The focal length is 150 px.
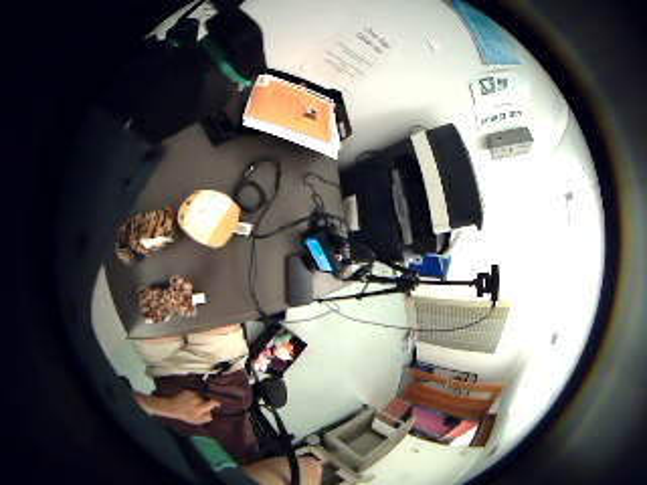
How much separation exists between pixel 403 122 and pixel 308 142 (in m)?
0.634

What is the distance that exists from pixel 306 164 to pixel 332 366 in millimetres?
2086

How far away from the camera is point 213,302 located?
0.948 ft

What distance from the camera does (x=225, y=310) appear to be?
0.305 m

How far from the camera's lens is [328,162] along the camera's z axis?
589 millimetres

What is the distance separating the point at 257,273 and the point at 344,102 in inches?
28.86

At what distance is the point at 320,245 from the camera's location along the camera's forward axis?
0.394m

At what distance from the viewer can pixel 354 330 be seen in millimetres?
1754

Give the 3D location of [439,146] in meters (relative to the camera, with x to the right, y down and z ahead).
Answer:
(0.509, -0.399, 0.534)

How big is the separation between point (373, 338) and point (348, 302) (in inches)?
36.22

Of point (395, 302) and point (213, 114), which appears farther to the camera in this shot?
point (395, 302)

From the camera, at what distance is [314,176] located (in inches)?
21.09

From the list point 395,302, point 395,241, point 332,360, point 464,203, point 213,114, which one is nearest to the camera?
point 213,114

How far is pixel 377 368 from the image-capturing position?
6.450 feet

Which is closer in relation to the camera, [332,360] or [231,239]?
[231,239]

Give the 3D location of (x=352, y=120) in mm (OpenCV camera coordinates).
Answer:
(122, -568, 646)

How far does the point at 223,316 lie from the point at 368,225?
2.487ft

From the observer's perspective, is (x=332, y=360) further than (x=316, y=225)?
Yes

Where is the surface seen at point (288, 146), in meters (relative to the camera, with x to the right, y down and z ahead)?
(-0.138, -0.299, 0.470)

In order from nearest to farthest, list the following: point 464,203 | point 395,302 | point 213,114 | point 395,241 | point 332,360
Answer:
point 213,114, point 464,203, point 395,241, point 332,360, point 395,302

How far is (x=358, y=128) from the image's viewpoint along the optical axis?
0.716m

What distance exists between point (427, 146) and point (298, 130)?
1.971ft

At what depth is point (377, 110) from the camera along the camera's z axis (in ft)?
1.887
